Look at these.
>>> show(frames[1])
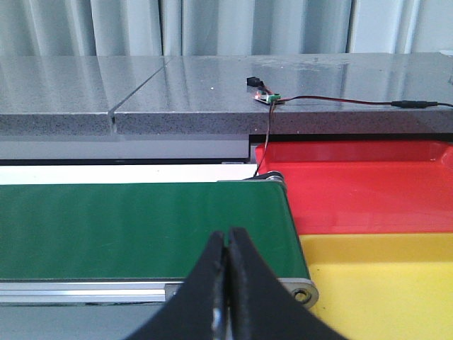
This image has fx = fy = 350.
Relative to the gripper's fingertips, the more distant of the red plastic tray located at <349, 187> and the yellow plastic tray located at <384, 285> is the red plastic tray.
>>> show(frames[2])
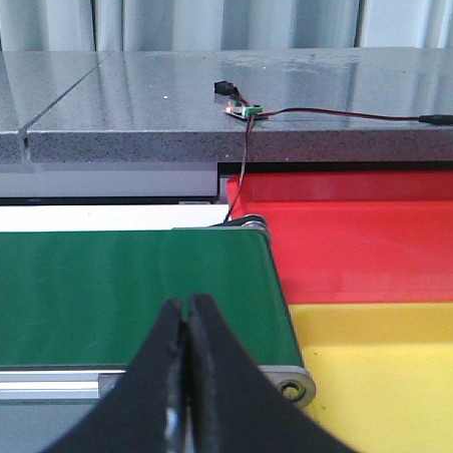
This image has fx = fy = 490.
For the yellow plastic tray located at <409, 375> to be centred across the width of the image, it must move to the left.
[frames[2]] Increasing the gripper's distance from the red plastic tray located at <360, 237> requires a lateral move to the left.
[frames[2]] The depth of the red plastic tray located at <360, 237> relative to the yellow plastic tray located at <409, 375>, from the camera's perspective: farther.
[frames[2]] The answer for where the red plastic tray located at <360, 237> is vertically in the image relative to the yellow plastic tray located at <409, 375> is up.
